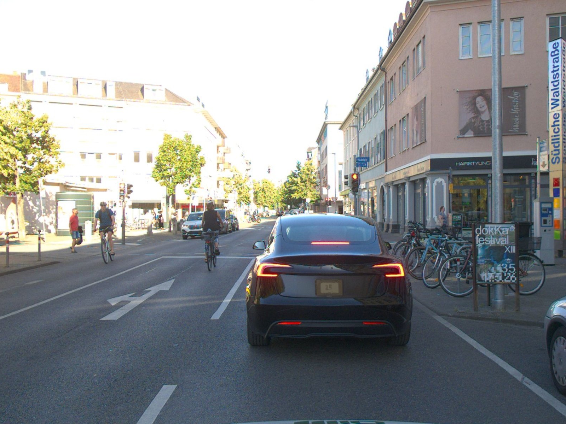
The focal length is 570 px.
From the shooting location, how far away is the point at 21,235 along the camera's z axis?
3395 centimetres

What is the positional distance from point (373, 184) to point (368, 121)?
5.74 meters

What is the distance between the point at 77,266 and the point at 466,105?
18.3m

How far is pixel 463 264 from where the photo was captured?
1003cm

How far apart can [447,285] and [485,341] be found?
363cm

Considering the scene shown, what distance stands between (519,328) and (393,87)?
3228 centimetres

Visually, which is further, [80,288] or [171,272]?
[171,272]

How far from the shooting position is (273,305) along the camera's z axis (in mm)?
5757

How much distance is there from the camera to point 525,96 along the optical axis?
25.6 meters

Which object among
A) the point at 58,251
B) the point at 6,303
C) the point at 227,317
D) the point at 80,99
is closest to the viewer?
the point at 227,317

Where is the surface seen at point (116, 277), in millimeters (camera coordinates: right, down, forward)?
(-3932, 1494, 13759)

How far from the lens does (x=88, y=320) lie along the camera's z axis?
26.6ft

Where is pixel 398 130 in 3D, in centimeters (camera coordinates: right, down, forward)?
(720, -487, 3537)

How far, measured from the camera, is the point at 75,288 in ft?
39.2

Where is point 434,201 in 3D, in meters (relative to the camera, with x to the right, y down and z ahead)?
(7.25, -0.49, 26.99)

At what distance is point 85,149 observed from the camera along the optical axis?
7970cm

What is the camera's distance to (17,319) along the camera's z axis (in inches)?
335

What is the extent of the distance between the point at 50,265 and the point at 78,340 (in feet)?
41.1

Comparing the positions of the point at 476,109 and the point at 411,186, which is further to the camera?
the point at 411,186

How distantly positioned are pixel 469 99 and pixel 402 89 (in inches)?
320

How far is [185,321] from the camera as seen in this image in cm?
795

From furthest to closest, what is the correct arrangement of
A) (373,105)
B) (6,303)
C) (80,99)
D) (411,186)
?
1. (80,99)
2. (373,105)
3. (411,186)
4. (6,303)

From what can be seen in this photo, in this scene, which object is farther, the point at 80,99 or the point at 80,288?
the point at 80,99
